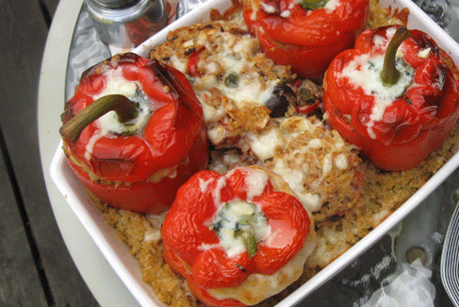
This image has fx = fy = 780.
Comparing the spot at (x=5, y=191) and the spot at (x=202, y=43), the smaller distance from the camera belongs to the spot at (x=202, y=43).
The scene depth at the red bell pepper at (x=134, y=132) is 45.5 cm.
Relative to the camera, the spot at (x=401, y=153) sits at a depth of 48.8 cm.
Relative to the camera, the spot at (x=247, y=103) sits at a depth of 50.5 cm.
The red bell pepper at (x=134, y=132) and the spot at (x=247, y=103) sit about 8.0 cm from each other.
